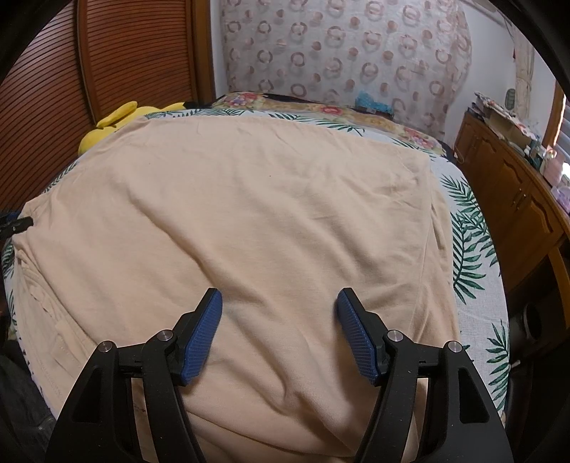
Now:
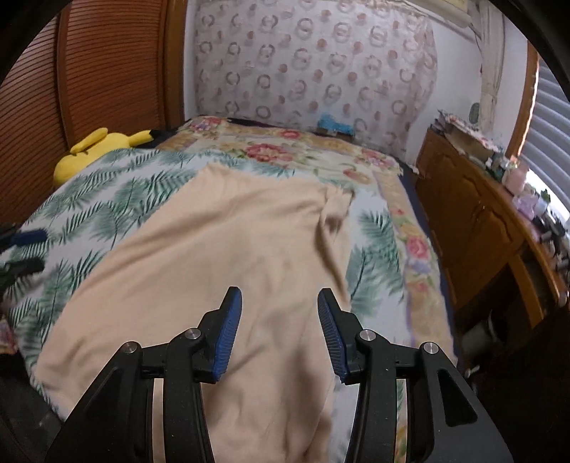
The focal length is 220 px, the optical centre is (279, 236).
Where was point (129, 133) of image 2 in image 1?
[160, 106]
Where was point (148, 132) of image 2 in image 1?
[181, 104]
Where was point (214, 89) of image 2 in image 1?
[246, 68]
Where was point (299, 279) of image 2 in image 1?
[417, 240]
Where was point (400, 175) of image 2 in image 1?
[443, 156]
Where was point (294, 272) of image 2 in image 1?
[409, 231]
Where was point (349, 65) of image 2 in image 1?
[384, 43]
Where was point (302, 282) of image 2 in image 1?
[422, 244]
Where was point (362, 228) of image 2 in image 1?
[449, 193]
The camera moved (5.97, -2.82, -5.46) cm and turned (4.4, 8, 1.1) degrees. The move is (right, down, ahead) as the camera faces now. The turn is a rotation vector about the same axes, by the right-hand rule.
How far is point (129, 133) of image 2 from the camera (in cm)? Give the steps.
Same point in image 1: (160, 106)
Lens distortion: too large to triangulate
Depth ~ 89.2 cm
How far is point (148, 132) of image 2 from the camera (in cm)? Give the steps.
Same point in image 1: (181, 104)
Lens distortion: too large to triangulate
Depth ~ 73.8 cm
